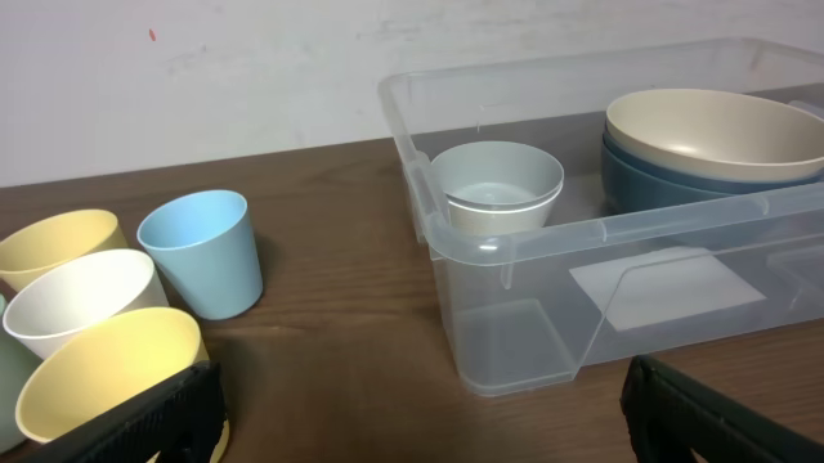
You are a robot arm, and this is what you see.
Input: Q: lateral offset of the container at column 538, row 322 from the end effector's fingertips.
Output: 68 mm right
Input: If the end effector travels 100 mm straight along where it's pointed, does it stop short of the white cup at column 104, row 284?
Output: yes
Input: Give me the depth of the pale yellow cup at column 75, row 233.
Output: 321 mm
Input: Along the approach direction, how far must the gripper still advance to reach the container at column 538, row 322?
Output: 110 mm
Input: how far is the blue bowl at column 704, row 184 in front of gripper along the direction its pointing
Output: 218 mm
